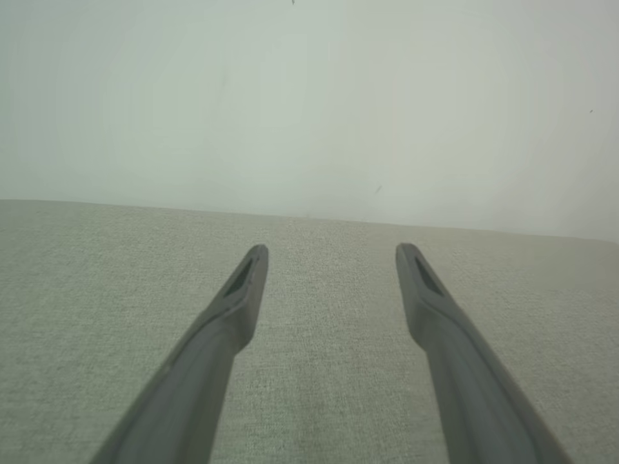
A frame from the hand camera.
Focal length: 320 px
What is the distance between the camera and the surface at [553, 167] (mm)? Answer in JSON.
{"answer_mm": 585}
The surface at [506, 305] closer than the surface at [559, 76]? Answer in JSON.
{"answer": true}
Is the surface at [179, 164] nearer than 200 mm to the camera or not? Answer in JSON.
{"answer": false}
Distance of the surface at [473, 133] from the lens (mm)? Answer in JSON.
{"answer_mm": 528}
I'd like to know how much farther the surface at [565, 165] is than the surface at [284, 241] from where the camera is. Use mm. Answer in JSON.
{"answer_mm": 278}
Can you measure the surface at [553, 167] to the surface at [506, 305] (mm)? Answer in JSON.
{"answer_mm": 486}
